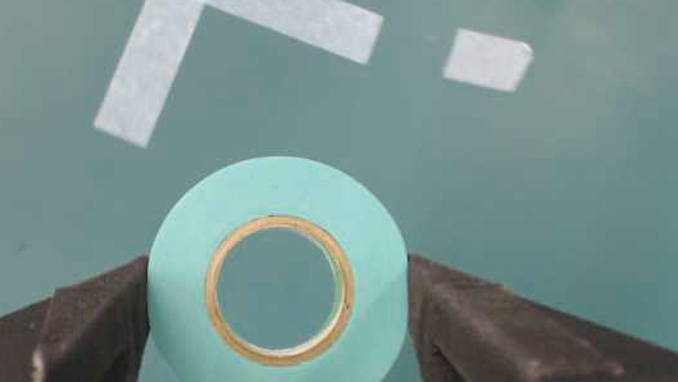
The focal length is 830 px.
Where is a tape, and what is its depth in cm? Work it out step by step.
Position in the image: (482, 60)
Edge pixels: (450, 52), (526, 70)
Size in pixels = √((526 − 450)² + (70 − 52)²) = 78 px
Real size ≈ 2.7 cm
Distance = focal length × real size / size in pixels = 830 × 2.7 / 78 = 28.7 cm
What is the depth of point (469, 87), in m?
0.282
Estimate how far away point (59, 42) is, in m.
0.268
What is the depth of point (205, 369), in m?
0.165
